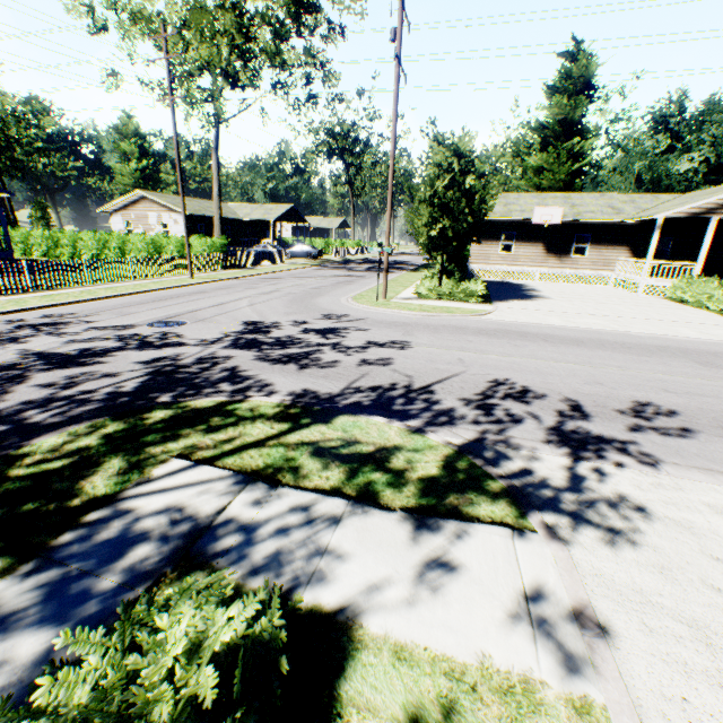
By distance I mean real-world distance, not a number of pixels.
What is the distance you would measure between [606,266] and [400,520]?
29445 mm

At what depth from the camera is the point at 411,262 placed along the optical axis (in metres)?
45.8

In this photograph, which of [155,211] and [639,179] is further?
[639,179]

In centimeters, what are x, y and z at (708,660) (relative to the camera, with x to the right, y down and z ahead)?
(245, 211, 255)

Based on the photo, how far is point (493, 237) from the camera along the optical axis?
2748 cm

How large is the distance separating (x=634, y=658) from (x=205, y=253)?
29206 mm

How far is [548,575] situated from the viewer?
308cm

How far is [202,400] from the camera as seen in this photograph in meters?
6.01

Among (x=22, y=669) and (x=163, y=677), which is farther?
(x=22, y=669)

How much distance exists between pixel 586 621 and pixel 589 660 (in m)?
0.30

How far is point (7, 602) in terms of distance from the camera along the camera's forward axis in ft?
8.83

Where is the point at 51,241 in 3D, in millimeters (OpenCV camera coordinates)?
(-26391, -10239, 30766)

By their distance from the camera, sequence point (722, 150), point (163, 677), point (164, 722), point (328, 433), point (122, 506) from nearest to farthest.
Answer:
point (164, 722)
point (163, 677)
point (122, 506)
point (328, 433)
point (722, 150)

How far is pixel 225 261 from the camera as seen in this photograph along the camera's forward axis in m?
27.8

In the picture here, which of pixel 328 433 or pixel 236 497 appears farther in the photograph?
pixel 328 433

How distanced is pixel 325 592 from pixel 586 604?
6.75ft

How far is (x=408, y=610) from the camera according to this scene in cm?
274

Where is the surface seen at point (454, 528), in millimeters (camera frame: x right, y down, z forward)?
(915, 1636, 3549)

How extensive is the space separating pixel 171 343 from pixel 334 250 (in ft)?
138

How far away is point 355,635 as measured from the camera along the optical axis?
256cm

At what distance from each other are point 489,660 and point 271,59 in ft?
110

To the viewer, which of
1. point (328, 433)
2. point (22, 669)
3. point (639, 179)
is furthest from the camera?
point (639, 179)

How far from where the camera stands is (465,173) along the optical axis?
49.1ft
